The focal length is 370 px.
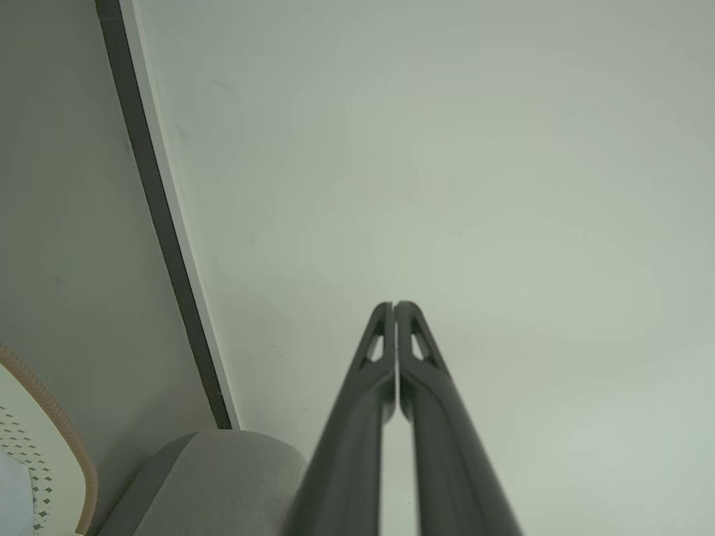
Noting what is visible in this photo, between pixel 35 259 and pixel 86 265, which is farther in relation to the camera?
pixel 86 265

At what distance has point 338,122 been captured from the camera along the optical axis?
647 mm

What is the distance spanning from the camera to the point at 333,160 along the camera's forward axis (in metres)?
0.676

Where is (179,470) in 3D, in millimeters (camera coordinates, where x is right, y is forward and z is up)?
(-318, 647, -362)

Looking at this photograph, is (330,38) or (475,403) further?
(475,403)

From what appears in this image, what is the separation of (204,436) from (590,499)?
3.675 ft

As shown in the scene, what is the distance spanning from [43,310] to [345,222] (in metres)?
0.492

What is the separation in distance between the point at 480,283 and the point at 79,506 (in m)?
0.716

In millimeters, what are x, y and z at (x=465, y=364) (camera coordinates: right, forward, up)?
(261, 841, -232)

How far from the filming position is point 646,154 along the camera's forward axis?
23.51 inches

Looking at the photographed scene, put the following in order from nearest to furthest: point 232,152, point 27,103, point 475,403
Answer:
point 27,103 → point 232,152 → point 475,403

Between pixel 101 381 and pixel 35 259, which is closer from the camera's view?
pixel 35 259

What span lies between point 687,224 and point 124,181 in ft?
3.473

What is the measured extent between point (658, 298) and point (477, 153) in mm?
505

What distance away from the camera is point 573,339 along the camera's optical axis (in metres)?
0.776

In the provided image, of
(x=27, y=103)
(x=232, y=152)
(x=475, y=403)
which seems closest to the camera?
(x=27, y=103)

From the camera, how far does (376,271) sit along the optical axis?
2.507 ft

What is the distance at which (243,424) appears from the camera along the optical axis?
1017 millimetres

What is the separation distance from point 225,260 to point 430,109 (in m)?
0.510

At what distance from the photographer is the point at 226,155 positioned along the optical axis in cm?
69.6

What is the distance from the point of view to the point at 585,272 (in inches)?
27.78

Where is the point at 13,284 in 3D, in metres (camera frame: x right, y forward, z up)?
(-0.454, 0.494, -0.021)

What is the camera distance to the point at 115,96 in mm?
660
